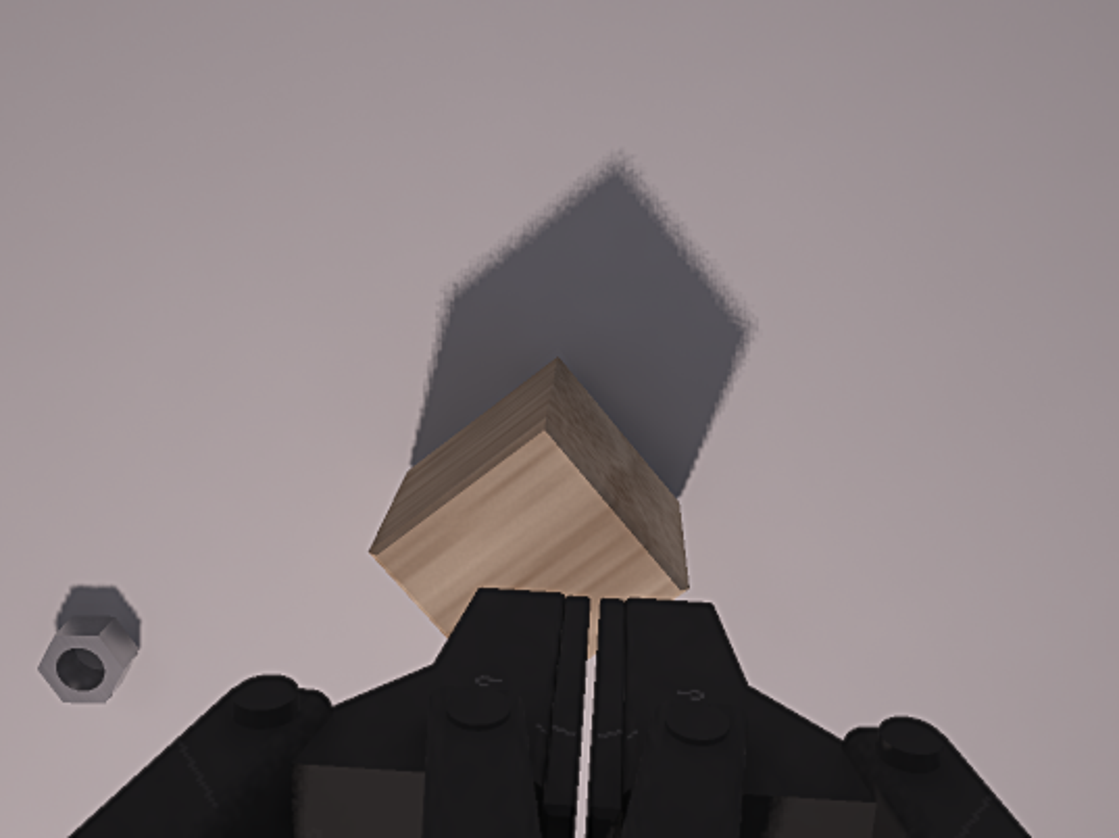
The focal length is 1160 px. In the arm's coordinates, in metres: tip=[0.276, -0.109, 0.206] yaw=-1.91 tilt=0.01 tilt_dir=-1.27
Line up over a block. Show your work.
Block: pixel (534, 509)
Spot straight below the gripper: (608, 321)
Error right in the image: about -0.011 m
Error up in the image: about -0.024 m
Image right, in the arm's axes = (cos(yaw), sin(yaw)) = (cos(-1.91), sin(-1.91)) = (-0.333, -0.943)
Image up, in the arm's axes = (-sin(yaw), cos(yaw)) = (0.943, -0.333)
Move = error right * image right + error up * image up = -0.011 * (-0.333, -0.943) + (-0.024) * (0.943, -0.333) = (-0.019, 0.018) m
New position = tip + move = (0.276, -0.109) + (-0.019, 0.018) = (0.257, -0.091) m
Distance to move = sqrt((-0.019)^2 + 0.018^2) = 0.026 m
Lined up before moving (within 0.02 m)? 0.026 >= 0.02, so no
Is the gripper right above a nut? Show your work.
Nut: pixel (80, 676)
Spot straight below the gripper: (608, 321)
Error right in the image: about -0.109 m
Error up in the image: about -0.085 m
Image right, in the arm's axes = (cos(yaw), sin(yaw)) = (cos(-1.91), sin(-1.91)) = (-0.333, -0.943)
Image up, in the arm's axes = (-sin(yaw), cos(yaw)) = (0.943, -0.333)
Move = error right * image right + error up * image up = -0.109 * (-0.333, -0.943) + (-0.085) * (0.943, -0.333) = (-0.044, 0.131) m
New position = tip + move = (0.276, -0.109) + (-0.044, 0.131) = (0.232, 0.022) m
Distance to move = sqrt((-0.044)^2 + 0.131^2) = 0.138 m
Lined up (within 0.02 m)? 0.138 >= 0.02, so no
